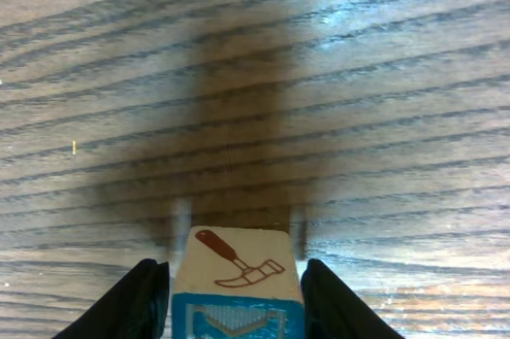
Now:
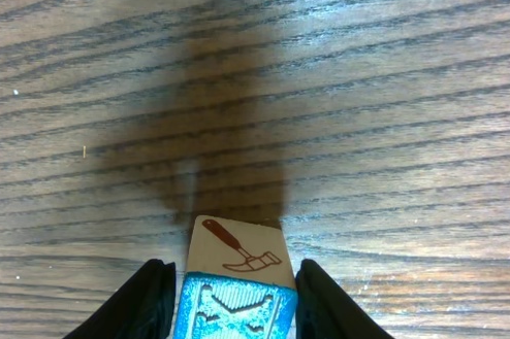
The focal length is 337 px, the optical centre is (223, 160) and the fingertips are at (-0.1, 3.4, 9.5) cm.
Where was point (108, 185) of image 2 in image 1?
[100, 185]
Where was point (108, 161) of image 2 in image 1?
[100, 157]
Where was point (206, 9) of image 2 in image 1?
out of view
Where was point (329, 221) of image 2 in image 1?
[348, 225]
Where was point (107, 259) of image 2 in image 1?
[102, 266]
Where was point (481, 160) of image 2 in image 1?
out of view
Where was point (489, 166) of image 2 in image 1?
out of view
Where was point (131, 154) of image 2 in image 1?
[125, 149]
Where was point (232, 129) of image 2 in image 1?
[237, 121]
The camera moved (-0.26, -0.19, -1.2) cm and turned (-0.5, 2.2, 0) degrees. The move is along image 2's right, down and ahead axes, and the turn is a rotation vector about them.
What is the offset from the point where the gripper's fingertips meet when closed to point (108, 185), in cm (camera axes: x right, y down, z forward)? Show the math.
Same point in image 1: (100, 185)
Lens distortion: small
Corrected for the turn = (100, 185) rotated by (0.5, -2.2, 0) degrees = (85, 182)
Shift in x = 85 − 108 = -23 px
Pixels from centre = 85 − 223 = -138 px
Depth = (focal length × move right − pixels from centre × move ahead) / shift = (337 × (-0.26) − (-138) × (-1.2)) / (-23) = (-87.62 − 165.6) / (-23) = -253.22 / (-23) = 11.0 cm
Right of the camera = (x − centre x) × depth / focal length = (108 − 223) × 11.0 / 337 = -3.8 cm
Down from the camera = (y − centre y) × depth / focal length = (185 − 160) × 11.0 / 337 = 0.8 cm
Offset = (right, down, depth) − fingertips = (-3.8, 0.8, 11.0) − (-0.1, 3.4, 9.5) = (-3.7, -2.6, 1.5) cm
Between the fingers? no
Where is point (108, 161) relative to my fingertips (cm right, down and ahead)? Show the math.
Same point in image 1: (100, 157)
Lens distortion: small
Corrected for the turn = (100, 157) rotated by (0.5, -2.2, 0) degrees = (85, 154)
Shift in x = 85 − 108 = -23 px
Pixels from centre = 85 − 223 = -138 px
Depth = (focal length × move right − pixels from centre × move ahead) / shift = (337 × (-0.26) − (-138) × (-1.2)) / (-23) = (-87.62 − 165.6) / (-23) = -253.22 / (-23) = 11.0 cm
Right of the camera = (x − centre x) × depth / focal length = (108 − 223) × 11.0 / 337 = -3.8 cm
Down from the camera = (y − centre y) × depth / focal length = (161 − 160) × 11.0 / 337 = 0.0 cm
Offset = (right, down, depth) − fingertips = (-3.8, 0.0, 11.0) − (-0.1, 3.4, 9.5) = (-3.7, -3.4, 1.5) cm
Between the fingers? no
